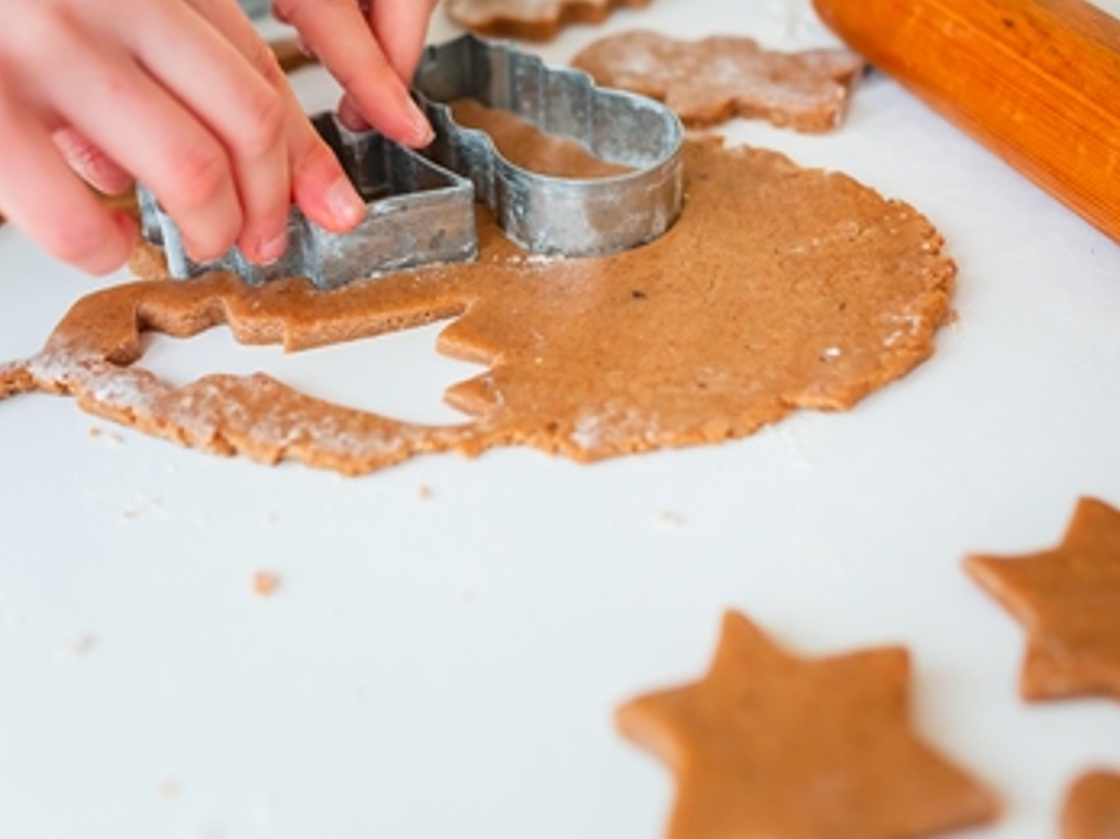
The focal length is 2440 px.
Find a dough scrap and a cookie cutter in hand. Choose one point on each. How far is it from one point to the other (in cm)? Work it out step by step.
Dough scrap: pixel (543, 333), depth ≈ 48.7 cm
Cookie cutter in hand: pixel (476, 172), depth ≈ 52.6 cm
Offset across the image ≈ 3.5 cm
Depth offset = 52.6 − 48.7 = 3.9 cm
Straight-line distance = √(offset across the image² + depth offset²) = √(3.5² + 3.9²) = 5.2 cm
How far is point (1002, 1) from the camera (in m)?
0.531
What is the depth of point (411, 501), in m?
0.450
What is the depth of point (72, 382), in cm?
48.2
